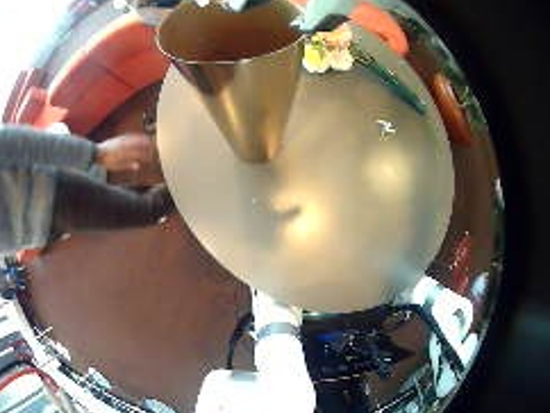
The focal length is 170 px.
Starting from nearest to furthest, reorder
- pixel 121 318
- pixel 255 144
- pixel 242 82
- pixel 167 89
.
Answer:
1. pixel 242 82
2. pixel 255 144
3. pixel 167 89
4. pixel 121 318

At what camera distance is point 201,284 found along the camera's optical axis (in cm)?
108.8

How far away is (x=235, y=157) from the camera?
348 millimetres

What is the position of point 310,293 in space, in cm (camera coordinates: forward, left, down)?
(36.8, -9.0, 18.8)

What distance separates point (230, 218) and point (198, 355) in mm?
1544

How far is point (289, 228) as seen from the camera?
0.360 metres

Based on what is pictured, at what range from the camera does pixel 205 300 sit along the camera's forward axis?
1087mm

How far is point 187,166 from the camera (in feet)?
1.106

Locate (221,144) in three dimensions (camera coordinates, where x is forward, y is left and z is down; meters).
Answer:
(0.345, 0.105, -0.136)

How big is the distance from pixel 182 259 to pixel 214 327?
62.2cm

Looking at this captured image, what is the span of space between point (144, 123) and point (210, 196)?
1318 millimetres

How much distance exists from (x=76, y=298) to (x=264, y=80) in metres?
2.676

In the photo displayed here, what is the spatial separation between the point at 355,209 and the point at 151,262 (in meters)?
1.371

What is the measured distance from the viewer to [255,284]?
14.01 inches

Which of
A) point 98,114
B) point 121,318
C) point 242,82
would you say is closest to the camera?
point 242,82

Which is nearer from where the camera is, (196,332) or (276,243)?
(276,243)

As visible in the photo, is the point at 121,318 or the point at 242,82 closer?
the point at 242,82

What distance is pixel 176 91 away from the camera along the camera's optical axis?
33.2cm

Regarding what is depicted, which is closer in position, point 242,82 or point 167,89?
point 242,82

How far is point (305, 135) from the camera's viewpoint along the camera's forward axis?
0.361 meters

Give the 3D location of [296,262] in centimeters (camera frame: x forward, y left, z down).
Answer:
(36.3, -5.0, 11.4)

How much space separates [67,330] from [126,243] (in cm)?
243.3

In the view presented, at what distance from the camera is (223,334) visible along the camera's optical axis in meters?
1.097
